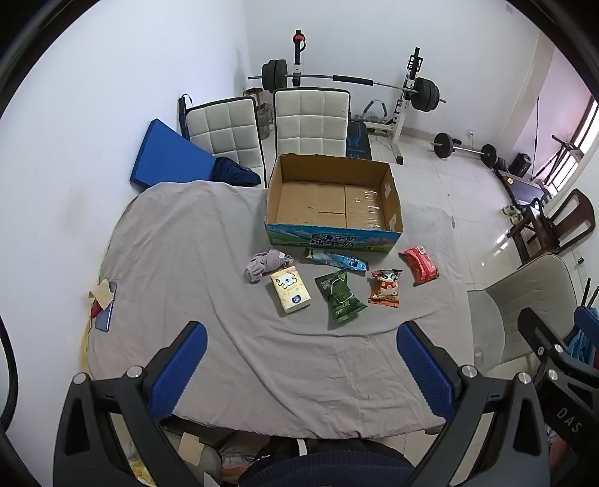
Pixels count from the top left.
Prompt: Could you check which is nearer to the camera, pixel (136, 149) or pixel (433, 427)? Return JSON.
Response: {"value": "pixel (433, 427)"}

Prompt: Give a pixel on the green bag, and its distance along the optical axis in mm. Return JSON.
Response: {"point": [339, 296], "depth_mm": 503}

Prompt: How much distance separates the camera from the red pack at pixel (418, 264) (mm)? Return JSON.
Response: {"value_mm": 550}

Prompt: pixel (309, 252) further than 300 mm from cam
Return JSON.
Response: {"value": true}

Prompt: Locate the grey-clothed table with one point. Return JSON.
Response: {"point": [180, 262]}

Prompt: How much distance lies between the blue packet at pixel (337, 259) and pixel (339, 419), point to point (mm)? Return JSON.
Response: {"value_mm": 382}

